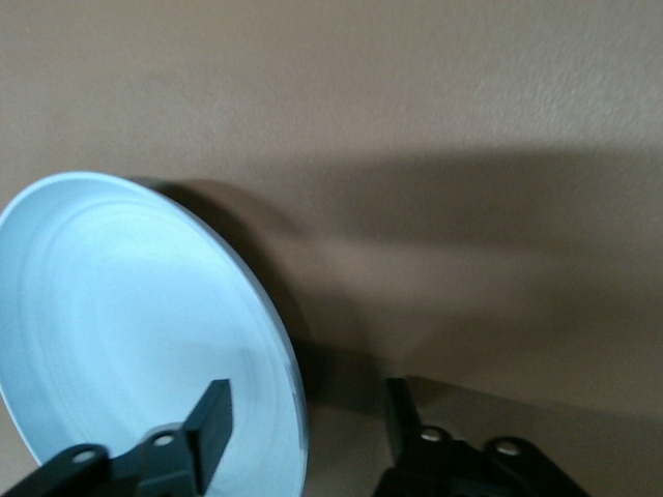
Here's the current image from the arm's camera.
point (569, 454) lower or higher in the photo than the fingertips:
lower
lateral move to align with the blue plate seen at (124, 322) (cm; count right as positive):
-10.1
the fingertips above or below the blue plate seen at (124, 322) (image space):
below
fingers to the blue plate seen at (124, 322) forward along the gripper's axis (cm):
5.2
